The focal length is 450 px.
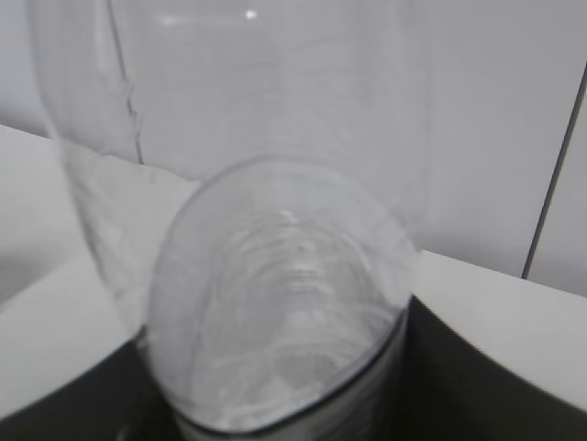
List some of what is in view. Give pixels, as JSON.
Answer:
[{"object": "bottle", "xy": [256, 138]}]

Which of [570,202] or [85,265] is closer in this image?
[570,202]

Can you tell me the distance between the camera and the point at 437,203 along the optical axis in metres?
0.359

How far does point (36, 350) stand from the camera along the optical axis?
30.0 centimetres

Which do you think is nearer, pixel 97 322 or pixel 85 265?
pixel 97 322

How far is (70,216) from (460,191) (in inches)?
14.04

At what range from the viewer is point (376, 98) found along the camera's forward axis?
33.0 centimetres

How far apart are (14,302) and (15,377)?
0.248ft

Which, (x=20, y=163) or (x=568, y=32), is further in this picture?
(x=20, y=163)

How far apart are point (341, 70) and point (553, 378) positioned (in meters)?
0.241

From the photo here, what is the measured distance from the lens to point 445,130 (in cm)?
32.7

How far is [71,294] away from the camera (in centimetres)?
34.4

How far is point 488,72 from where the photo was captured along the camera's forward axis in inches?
11.58

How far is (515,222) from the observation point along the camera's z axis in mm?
335

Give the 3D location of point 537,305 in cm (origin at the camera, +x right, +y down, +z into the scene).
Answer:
(16.8, 7.1, 31.6)

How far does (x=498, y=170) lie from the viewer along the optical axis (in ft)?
1.056

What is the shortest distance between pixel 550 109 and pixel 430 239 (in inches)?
5.37

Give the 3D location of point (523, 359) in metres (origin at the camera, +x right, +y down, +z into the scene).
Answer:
(0.140, 0.096, 0.279)
